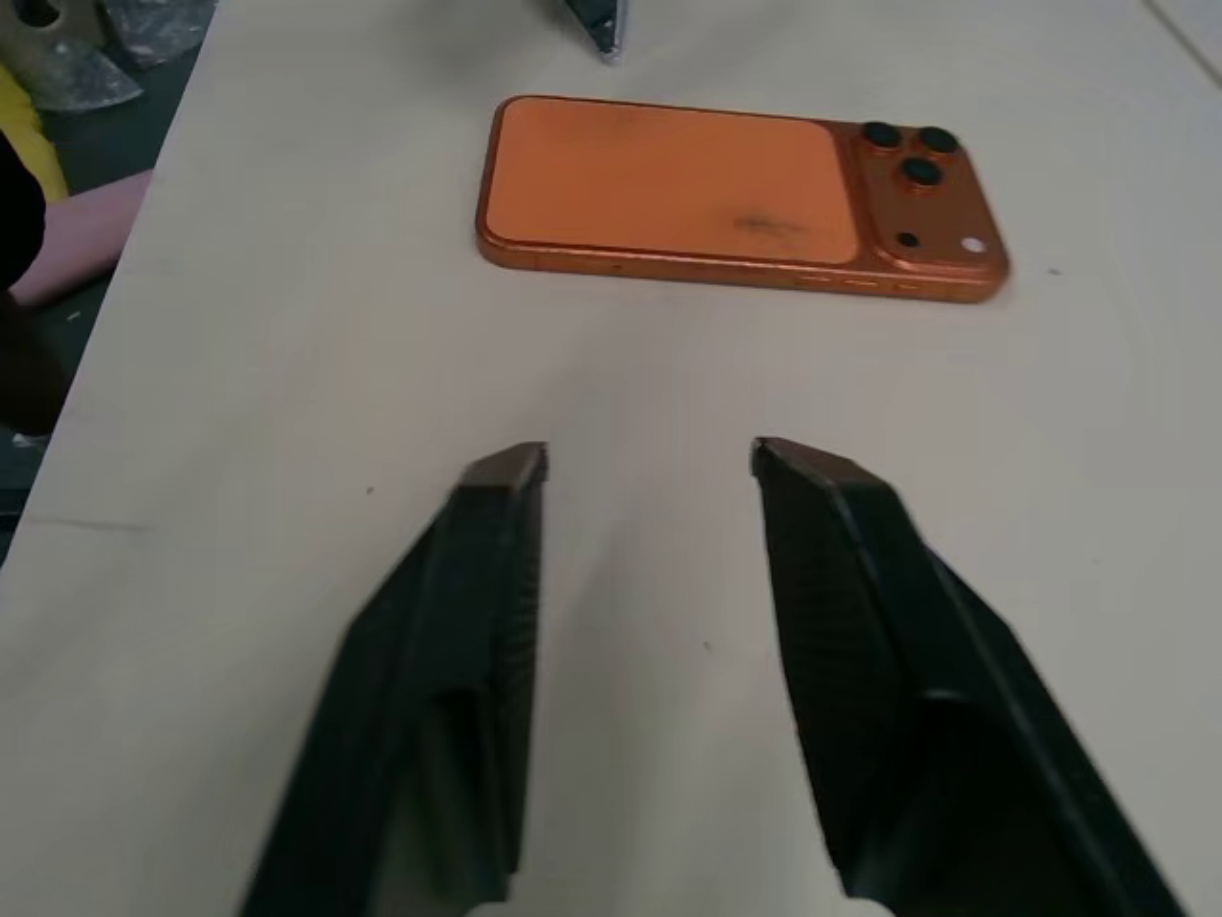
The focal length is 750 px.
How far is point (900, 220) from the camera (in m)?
0.217
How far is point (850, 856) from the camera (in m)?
0.068
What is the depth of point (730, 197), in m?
0.217
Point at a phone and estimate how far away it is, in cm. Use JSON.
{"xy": [701, 163], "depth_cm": 22.3}
